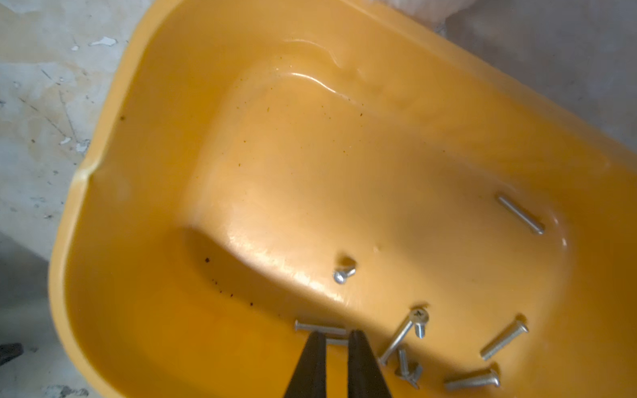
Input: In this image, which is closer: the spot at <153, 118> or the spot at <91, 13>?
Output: spot at <153, 118>
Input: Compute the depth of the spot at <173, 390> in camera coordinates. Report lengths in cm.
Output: 11.9
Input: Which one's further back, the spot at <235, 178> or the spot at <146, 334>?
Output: spot at <235, 178>
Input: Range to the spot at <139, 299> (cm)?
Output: 12.7
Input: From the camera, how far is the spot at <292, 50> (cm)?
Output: 13.2
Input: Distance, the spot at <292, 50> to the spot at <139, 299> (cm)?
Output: 13.2
